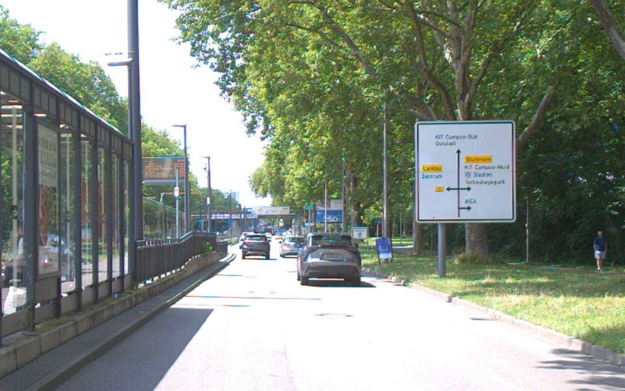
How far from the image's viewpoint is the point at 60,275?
11.8m

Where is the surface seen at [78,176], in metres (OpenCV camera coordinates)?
(-3.36, -0.26, 13.38)

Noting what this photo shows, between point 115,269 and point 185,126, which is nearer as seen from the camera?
point 115,269

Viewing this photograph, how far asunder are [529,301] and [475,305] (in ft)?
6.77

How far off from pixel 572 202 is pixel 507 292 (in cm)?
3420

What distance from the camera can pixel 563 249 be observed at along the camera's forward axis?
58.5m

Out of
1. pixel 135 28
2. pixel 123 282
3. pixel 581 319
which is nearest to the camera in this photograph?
pixel 581 319

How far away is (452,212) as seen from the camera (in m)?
31.6

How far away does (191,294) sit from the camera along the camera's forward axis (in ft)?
77.0

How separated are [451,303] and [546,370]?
34.0ft

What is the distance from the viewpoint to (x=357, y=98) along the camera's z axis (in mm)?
45374

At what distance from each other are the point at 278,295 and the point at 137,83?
6130mm

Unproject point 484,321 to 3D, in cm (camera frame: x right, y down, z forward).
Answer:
(315, 221, 1746)

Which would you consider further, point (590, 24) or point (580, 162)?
point (580, 162)

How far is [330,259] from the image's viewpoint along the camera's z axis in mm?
27889

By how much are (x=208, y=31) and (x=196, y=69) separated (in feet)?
5.48

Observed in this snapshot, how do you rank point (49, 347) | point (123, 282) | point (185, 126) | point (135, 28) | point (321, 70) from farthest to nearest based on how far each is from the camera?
point (321, 70) > point (185, 126) > point (135, 28) > point (123, 282) > point (49, 347)

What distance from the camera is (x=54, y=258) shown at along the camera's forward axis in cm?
1165

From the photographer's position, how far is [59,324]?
37.7 ft

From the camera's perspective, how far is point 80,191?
43.9 feet

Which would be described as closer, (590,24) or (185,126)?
(590,24)

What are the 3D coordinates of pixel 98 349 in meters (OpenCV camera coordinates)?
(-2.56, 1.75, 11.10)

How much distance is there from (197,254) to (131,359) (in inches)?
936
